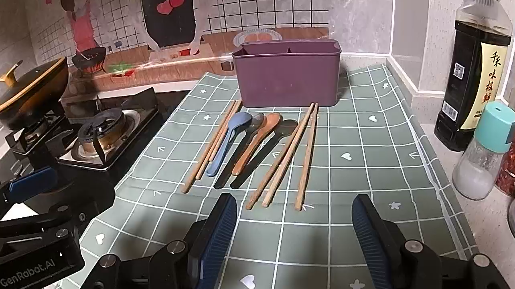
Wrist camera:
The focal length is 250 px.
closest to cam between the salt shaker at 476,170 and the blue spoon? the salt shaker
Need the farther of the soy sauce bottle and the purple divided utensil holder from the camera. the purple divided utensil holder
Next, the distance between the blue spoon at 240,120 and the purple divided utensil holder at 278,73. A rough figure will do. 4 in
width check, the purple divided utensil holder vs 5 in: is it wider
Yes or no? yes
